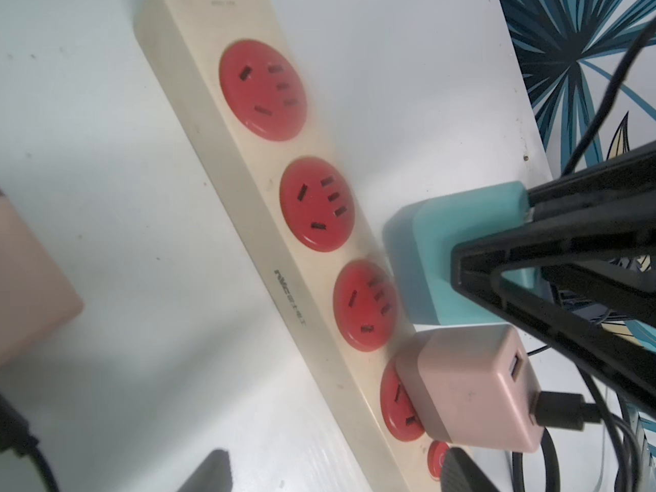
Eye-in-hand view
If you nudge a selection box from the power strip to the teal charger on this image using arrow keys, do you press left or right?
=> right
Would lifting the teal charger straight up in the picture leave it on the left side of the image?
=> no
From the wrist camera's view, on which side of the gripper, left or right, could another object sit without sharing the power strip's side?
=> right
